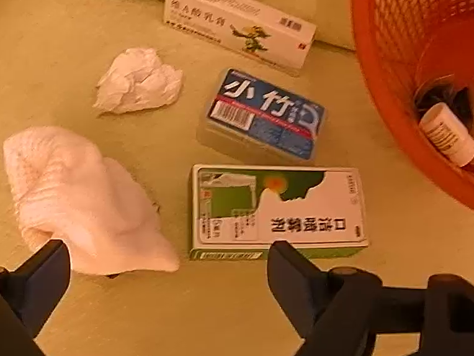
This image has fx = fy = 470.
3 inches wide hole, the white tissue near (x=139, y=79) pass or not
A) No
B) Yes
B)

